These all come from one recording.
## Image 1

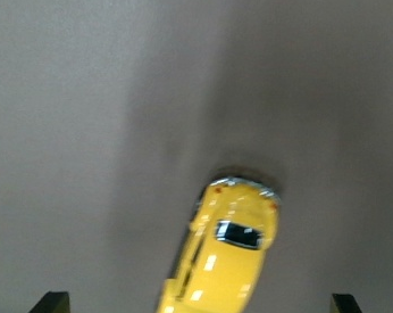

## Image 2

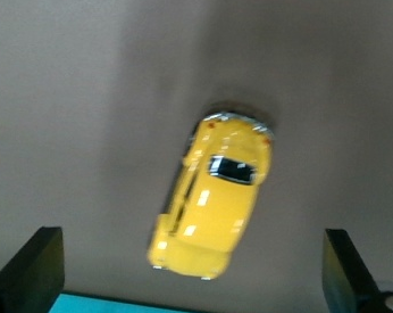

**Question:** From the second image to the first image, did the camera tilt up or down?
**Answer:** up

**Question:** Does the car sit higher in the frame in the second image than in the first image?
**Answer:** yes

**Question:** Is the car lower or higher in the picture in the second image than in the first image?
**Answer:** higher

